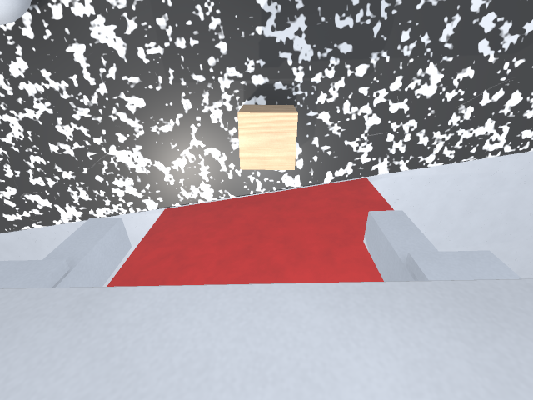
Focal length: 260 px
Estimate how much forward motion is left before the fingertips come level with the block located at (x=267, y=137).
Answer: 0.108 m
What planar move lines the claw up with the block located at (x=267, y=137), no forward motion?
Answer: 0.009 m to the right, then 0.011 m up
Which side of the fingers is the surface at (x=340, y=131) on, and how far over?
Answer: 0.076 m to the right
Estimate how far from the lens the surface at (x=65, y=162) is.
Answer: 0.259 m
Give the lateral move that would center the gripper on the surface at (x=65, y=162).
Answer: 0.194 m to the left
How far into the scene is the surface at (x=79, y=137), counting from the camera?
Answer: 0.247 m
